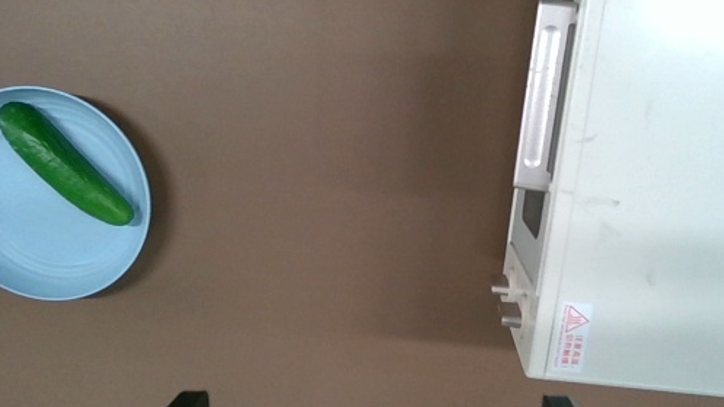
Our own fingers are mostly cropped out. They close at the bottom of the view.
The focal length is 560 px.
viewer distance to the toaster oven:
15 inches
Cam view up-or-down from the gripper's centerline for the toaster oven:
Up
the toaster oven L/R of the jaws:
Right
